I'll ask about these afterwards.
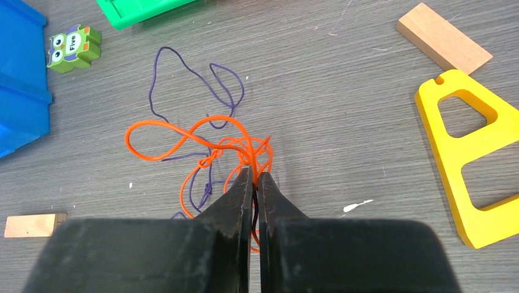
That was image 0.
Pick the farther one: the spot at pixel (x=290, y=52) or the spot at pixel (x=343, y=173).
The spot at pixel (x=290, y=52).
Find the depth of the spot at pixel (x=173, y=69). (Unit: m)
0.309 m.
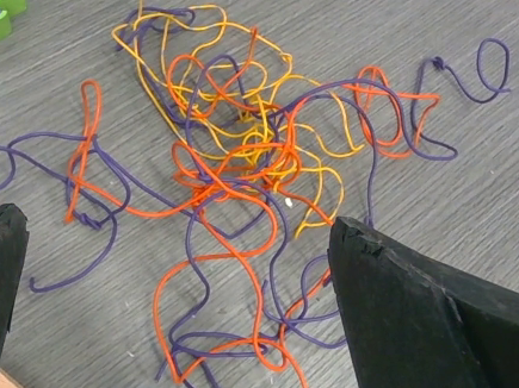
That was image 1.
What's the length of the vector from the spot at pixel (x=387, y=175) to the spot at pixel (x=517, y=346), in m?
0.245 m.
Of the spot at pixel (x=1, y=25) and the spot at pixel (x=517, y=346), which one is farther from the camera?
The spot at pixel (x=1, y=25).
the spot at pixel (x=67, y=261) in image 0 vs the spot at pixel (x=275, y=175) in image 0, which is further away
The spot at pixel (x=275, y=175) in image 0.
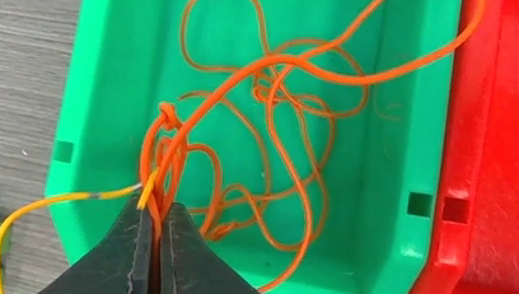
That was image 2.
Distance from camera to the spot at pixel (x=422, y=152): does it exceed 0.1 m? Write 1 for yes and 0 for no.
1
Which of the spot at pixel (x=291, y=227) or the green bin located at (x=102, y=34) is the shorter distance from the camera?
The green bin located at (x=102, y=34).
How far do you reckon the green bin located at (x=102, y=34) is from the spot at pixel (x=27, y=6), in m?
0.110 m.
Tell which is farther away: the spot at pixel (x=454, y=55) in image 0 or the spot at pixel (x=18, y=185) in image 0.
The spot at pixel (x=18, y=185) in image 0.
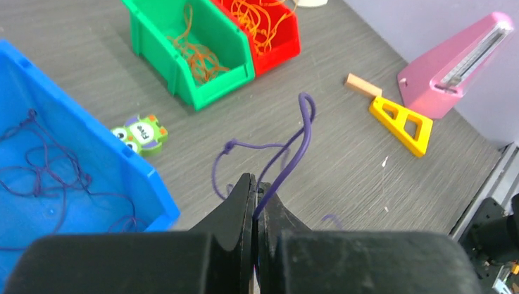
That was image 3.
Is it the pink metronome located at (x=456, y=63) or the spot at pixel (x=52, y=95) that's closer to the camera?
The spot at pixel (x=52, y=95).
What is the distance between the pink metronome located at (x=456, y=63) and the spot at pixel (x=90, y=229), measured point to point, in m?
0.625 m.
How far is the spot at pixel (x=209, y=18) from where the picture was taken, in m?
0.480 m.
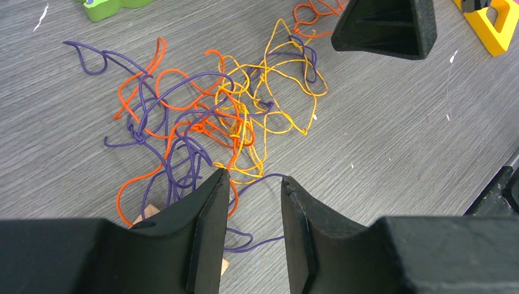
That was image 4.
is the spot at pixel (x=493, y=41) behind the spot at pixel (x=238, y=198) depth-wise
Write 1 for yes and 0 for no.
1
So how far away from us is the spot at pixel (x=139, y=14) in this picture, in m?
0.226 m.
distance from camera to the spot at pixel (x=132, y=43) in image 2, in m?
0.215 m.
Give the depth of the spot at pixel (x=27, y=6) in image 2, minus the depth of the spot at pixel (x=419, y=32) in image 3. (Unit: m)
-0.447 m.
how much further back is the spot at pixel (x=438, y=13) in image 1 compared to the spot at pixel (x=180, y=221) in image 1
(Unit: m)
0.095 m.
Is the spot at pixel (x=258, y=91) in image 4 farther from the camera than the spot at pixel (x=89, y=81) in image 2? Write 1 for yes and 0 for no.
1
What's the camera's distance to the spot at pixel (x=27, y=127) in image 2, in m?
0.257 m.
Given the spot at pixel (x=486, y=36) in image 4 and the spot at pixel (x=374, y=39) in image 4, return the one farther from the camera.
The spot at pixel (x=486, y=36) in image 4.
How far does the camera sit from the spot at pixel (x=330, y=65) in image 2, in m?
0.253 m.
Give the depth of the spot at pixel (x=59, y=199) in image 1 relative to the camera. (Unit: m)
0.251 m.
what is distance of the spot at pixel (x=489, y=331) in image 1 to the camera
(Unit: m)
0.078 m.
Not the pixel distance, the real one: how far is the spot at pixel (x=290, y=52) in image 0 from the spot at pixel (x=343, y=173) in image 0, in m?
0.133 m.
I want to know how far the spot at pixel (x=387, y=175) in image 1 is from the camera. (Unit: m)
0.312 m.
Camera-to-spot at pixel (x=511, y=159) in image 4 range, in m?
0.346 m.
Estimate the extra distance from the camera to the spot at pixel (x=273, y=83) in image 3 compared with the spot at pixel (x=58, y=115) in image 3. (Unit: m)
0.222 m.
